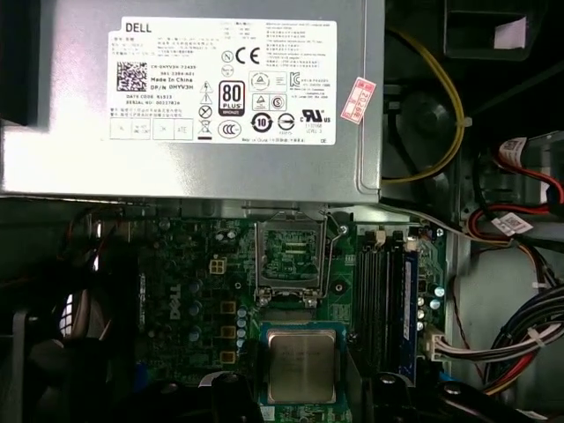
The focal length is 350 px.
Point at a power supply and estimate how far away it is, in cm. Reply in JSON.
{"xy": [195, 98], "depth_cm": 11.8}
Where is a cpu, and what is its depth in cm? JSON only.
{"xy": [300, 365], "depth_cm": 15.0}
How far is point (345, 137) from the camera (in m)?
0.118
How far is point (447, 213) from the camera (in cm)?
27.0
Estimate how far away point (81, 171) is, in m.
0.117
